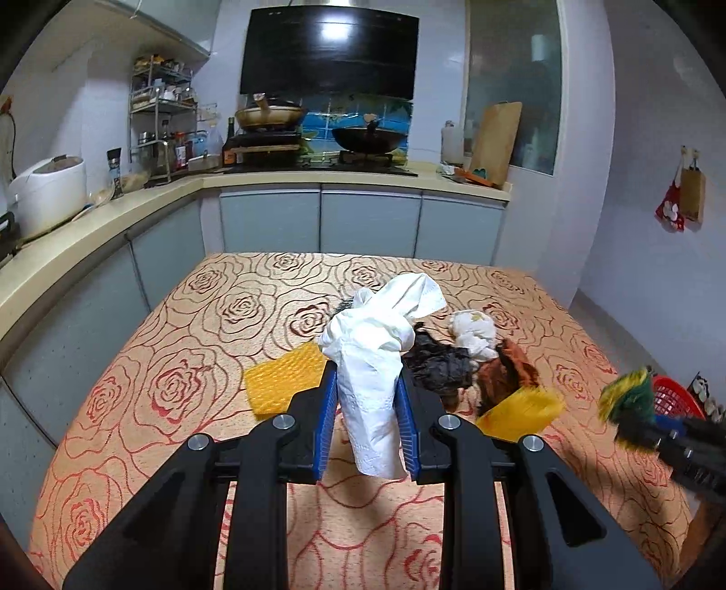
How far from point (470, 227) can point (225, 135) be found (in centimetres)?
125.2

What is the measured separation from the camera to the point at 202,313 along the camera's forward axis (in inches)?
12.68

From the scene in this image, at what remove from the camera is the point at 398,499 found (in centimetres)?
15.7

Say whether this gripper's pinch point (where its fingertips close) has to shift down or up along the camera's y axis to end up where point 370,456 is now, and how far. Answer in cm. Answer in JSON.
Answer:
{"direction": "down", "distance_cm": 2.4}

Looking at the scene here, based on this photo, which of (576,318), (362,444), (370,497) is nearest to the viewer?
(362,444)

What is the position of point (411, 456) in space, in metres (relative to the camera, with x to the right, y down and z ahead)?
(0.014, 0.044, 0.070)

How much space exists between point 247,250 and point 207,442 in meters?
0.993

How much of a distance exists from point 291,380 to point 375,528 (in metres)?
0.136

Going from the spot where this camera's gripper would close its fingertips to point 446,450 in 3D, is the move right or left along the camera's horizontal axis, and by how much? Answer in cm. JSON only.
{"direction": "right", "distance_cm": 2.4}

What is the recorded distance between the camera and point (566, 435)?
0.194 metres

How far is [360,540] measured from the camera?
0.130m

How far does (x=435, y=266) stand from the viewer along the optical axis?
1.614 feet

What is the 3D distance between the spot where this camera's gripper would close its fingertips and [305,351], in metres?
0.134

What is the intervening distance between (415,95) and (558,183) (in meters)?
0.922

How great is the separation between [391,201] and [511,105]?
70.1cm

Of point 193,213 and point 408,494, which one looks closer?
point 408,494

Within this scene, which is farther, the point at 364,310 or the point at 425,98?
the point at 425,98

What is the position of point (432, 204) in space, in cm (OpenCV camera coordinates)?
(25.6, -35.6, 96.8)

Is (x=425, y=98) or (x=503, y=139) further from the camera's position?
(x=425, y=98)

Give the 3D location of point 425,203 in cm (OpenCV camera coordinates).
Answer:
(22.8, -35.8, 96.2)

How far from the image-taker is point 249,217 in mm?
894

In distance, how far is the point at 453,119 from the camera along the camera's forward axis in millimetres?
1260

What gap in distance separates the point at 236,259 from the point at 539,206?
0.964 m

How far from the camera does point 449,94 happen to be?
3.855ft

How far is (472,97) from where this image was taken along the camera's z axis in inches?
44.16

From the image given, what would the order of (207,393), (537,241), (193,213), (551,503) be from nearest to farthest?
(551,503), (207,393), (193,213), (537,241)

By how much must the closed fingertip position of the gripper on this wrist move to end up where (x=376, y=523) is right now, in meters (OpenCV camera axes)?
(0.009, 0.111, 0.010)
